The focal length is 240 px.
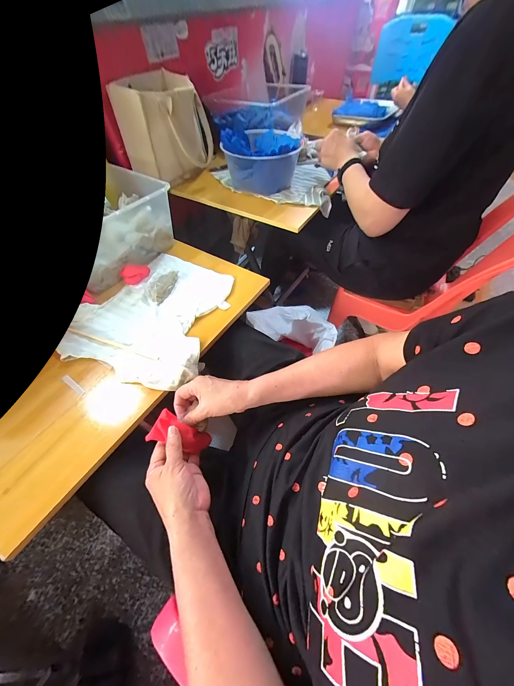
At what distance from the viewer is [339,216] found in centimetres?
68.4

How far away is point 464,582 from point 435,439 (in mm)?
75

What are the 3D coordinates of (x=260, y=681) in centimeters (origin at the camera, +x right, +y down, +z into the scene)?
(0.3, 29.6, 20.8)

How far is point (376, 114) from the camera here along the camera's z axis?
108.3cm

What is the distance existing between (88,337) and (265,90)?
49.93 inches

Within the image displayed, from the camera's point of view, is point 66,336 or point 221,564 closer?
point 221,564

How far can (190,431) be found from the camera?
1.194 feet

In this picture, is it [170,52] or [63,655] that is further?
[170,52]

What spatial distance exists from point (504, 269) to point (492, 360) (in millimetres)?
489

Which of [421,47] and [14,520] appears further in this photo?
[421,47]

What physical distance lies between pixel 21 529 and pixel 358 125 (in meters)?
1.680

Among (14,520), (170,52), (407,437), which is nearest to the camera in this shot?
(407,437)

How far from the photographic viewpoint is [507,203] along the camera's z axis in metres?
0.640

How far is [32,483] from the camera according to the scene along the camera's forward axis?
335mm

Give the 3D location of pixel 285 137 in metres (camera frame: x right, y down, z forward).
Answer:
(0.083, -0.605, 0.700)

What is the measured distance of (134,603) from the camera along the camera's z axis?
2.042 ft

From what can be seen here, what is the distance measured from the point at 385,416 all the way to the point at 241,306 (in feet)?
1.189

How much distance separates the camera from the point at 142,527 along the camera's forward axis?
1.099 ft

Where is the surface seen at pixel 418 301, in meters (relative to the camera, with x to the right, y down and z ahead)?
(0.480, -0.124, 0.707)

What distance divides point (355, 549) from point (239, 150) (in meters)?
0.784

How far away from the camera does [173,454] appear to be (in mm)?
324

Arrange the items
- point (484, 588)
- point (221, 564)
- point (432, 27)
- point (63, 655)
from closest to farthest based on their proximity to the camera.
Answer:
point (484, 588) → point (221, 564) → point (63, 655) → point (432, 27)

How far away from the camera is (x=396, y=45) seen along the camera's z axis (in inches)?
51.23
